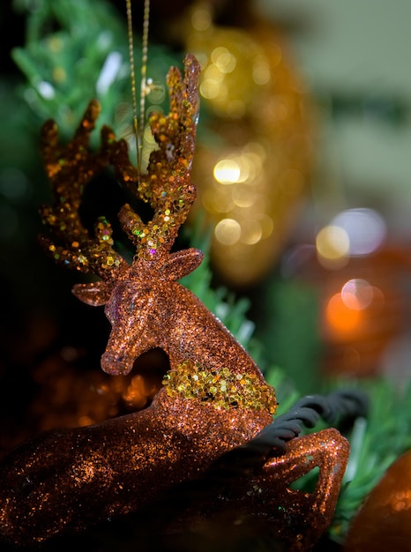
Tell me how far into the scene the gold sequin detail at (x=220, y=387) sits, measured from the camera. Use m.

0.191 meters

